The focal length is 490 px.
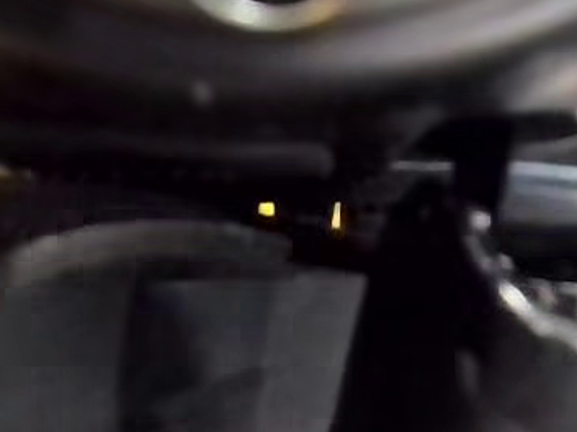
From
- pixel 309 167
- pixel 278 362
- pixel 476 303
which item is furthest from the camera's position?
pixel 278 362

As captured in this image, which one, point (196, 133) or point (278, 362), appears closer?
point (196, 133)

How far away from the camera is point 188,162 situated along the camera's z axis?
0.216ft

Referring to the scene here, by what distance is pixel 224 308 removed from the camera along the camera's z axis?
0.086 meters

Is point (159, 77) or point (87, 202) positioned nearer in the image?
point (159, 77)

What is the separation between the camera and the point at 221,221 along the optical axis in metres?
0.076

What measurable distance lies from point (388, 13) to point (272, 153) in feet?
0.073

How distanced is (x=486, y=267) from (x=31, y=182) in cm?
6.0

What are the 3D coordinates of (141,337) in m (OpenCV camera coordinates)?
(-0.026, 0.022, 0.083)

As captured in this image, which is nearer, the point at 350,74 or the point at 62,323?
the point at 350,74

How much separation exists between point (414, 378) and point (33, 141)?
0.054 m

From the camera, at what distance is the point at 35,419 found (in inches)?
3.12

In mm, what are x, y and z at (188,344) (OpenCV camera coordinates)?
(-19, 24, 88)

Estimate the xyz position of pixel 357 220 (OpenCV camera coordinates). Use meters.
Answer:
(0.010, 0.001, 0.075)

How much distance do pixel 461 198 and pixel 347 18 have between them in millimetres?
21

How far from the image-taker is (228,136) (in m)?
0.059

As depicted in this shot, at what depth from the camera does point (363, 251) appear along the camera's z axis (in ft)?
0.241

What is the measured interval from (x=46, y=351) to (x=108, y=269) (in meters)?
0.018

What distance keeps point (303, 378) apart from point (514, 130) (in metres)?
0.067

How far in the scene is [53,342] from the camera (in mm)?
76

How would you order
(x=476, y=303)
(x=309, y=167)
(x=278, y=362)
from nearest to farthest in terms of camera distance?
(x=476, y=303), (x=309, y=167), (x=278, y=362)

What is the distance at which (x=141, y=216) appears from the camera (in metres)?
0.071

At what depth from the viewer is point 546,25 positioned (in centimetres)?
4.8
